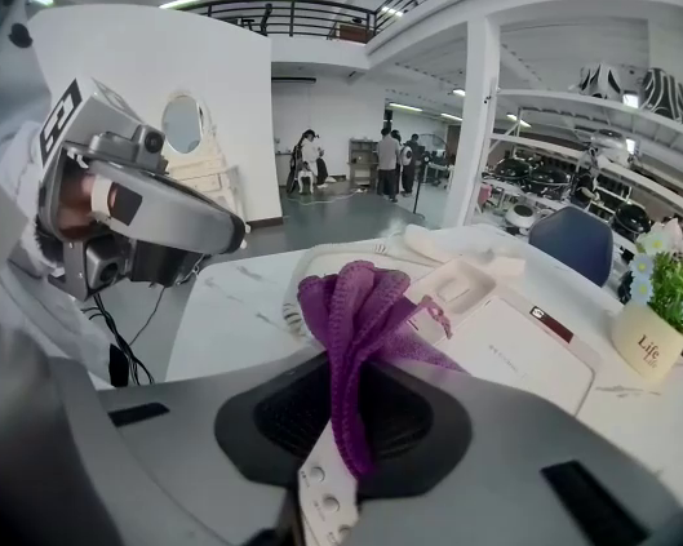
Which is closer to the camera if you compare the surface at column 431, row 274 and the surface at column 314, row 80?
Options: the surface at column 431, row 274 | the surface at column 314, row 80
the surface at column 431, row 274
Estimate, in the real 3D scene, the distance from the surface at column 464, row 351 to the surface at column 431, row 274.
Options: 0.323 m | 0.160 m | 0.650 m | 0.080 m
0.080 m
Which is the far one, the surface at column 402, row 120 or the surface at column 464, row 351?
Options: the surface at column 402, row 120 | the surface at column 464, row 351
the surface at column 402, row 120
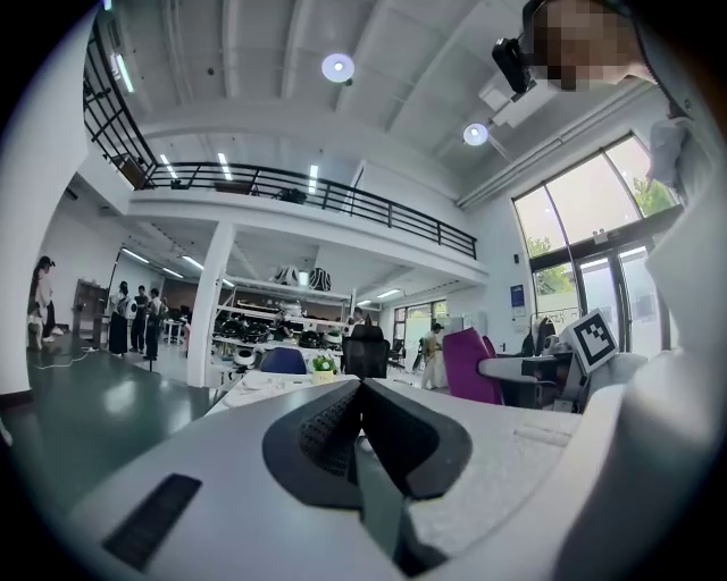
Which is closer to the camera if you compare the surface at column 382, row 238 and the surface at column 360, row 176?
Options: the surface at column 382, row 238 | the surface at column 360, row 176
the surface at column 382, row 238
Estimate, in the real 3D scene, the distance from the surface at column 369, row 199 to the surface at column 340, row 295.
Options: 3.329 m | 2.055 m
2.055 m
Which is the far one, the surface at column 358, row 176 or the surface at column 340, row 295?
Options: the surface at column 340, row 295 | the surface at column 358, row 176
the surface at column 358, row 176
